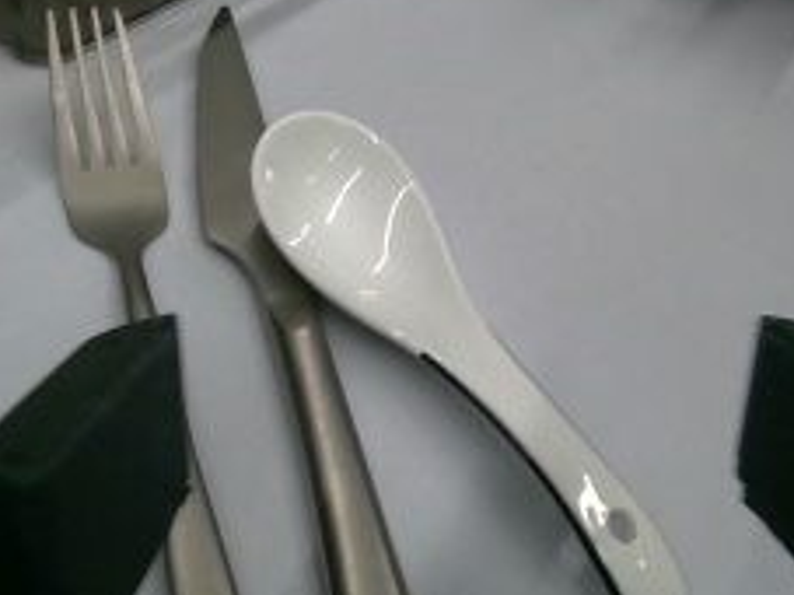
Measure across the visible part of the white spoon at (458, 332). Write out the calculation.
Physical size ≈ 13.0 cm
Opposite edges: (269, 128), (685, 578)
Apparent size = √((685 - 269)² + (578 - 128)²) = 613 px
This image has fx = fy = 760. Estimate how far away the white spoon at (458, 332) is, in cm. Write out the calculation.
Depth = focal length × physical size / apparent size = 760 × 13.0 / 613 = 16.1 cm
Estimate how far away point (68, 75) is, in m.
0.212
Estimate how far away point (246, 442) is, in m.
0.151
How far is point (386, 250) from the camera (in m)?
0.172
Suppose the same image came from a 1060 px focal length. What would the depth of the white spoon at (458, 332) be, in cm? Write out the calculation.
Depth = focal length × physical size / apparent size = 1060 × 13.0 / 613 = 22.5 cm
